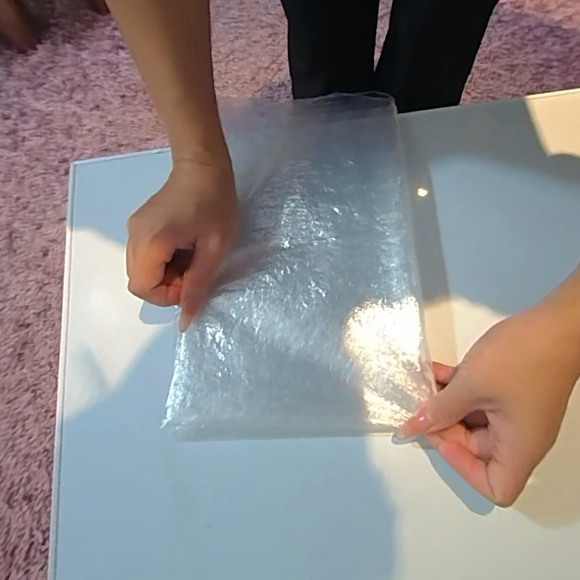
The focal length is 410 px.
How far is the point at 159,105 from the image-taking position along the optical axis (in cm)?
27.5

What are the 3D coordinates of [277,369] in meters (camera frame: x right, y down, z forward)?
(-0.008, 0.055, 0.284)

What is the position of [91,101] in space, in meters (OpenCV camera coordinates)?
(-0.479, -0.456, 0.985)

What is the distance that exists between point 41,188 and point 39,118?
185mm

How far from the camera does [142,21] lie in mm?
243

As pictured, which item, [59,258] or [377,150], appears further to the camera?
[59,258]

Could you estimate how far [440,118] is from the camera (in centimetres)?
35.4

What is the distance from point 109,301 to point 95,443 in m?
0.104

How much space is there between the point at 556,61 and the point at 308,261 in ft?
3.426

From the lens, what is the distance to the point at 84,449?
27.7 cm

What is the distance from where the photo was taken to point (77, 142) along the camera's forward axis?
0.945 m

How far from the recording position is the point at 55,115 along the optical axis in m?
0.964

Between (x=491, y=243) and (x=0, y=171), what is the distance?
1017 mm

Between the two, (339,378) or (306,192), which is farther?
(306,192)

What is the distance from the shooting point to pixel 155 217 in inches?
10.80

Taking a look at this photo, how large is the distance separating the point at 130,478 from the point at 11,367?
645 millimetres

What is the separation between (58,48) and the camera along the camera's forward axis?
1.009m

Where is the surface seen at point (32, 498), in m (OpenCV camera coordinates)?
(-0.416, 0.338, 0.682)

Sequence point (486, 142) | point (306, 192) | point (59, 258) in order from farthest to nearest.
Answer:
point (59, 258) → point (486, 142) → point (306, 192)

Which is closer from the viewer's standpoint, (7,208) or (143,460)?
(143,460)

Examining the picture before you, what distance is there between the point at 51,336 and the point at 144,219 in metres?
0.647

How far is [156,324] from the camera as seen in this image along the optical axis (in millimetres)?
313

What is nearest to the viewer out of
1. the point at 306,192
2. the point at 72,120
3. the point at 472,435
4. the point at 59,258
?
the point at 472,435
